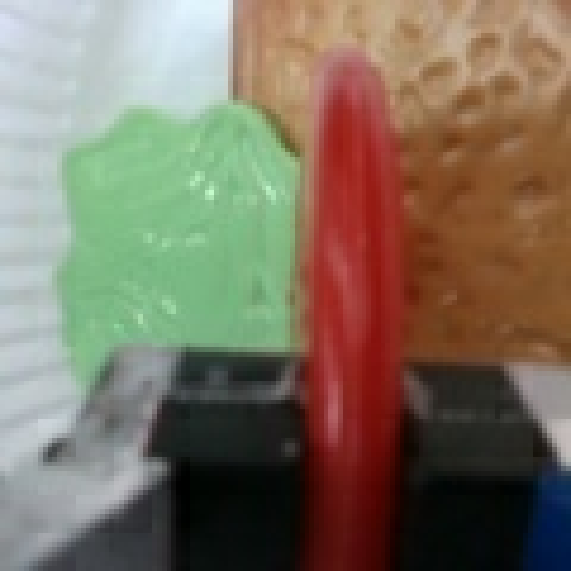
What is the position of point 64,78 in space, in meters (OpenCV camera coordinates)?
(-0.049, -0.046, 0.145)

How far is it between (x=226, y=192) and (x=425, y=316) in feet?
0.125

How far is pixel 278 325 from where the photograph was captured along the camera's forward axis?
0.376ft

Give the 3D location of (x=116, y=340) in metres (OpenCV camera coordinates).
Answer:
(-0.038, 0.006, 0.141)

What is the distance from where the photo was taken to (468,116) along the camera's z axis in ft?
0.322

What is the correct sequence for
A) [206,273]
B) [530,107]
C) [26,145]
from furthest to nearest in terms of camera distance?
[26,145]
[206,273]
[530,107]

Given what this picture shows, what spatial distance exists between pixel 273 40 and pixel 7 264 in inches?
3.10

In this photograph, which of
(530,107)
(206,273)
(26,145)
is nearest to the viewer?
(530,107)

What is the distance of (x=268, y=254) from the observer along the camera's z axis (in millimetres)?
113

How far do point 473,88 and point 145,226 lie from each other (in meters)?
0.063

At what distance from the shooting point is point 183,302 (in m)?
0.128

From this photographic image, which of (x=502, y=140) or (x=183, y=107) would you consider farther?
(x=183, y=107)

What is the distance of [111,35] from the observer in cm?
14.4

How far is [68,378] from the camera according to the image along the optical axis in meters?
0.157

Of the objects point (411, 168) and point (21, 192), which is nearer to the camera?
point (411, 168)

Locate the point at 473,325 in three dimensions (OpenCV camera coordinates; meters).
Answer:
(0.023, 0.003, 0.102)

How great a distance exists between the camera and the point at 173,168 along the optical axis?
0.123 metres

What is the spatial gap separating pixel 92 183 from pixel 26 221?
0.085 feet

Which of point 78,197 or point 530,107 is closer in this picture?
point 530,107

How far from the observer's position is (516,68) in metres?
0.094

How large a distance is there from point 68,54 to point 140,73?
0.55 inches

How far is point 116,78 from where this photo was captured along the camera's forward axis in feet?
0.478

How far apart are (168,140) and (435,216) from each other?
49mm
